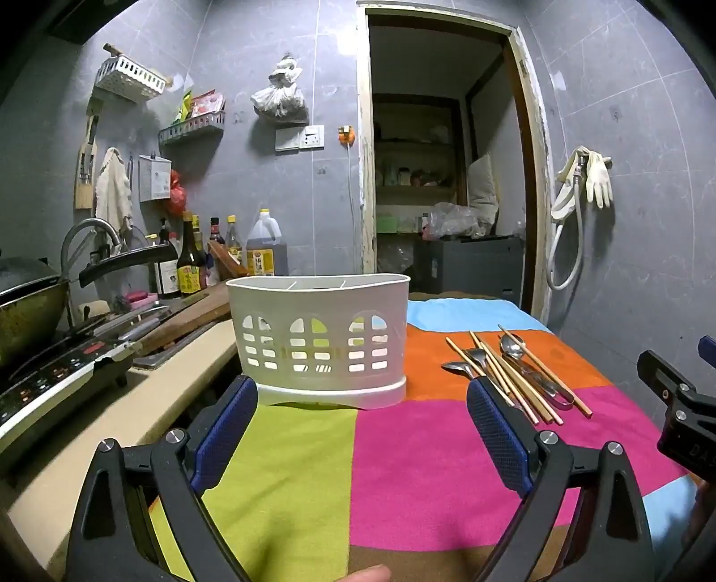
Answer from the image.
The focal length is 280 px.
> Locate a white slotted utensil holder and estimate the distance from the camera (m). Don't guess: give "not visible" if it isn't shown.
(319, 341), 0.249 metres
> Find a cutting board and give the pixel. Don't guess: give "not visible" if it isn't shown.
(189, 314)
